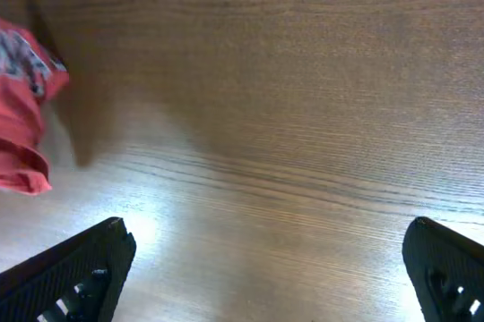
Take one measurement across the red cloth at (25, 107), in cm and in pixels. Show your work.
Real size ~ 16.8 cm
Edge pixels: (25, 30), (25, 193)
Size in the image = 193 - 30 = 163 px
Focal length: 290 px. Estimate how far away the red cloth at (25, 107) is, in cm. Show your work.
Distance = focal length * real size / size in the image = 290 * 16.8 / 163 = 29.9 cm
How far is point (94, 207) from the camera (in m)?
0.380
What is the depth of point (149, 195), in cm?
34.8
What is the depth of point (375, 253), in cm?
28.4
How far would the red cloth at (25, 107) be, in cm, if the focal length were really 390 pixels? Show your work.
Distance = focal length * real size / size in the image = 390 * 16.8 / 163 = 40.2 cm
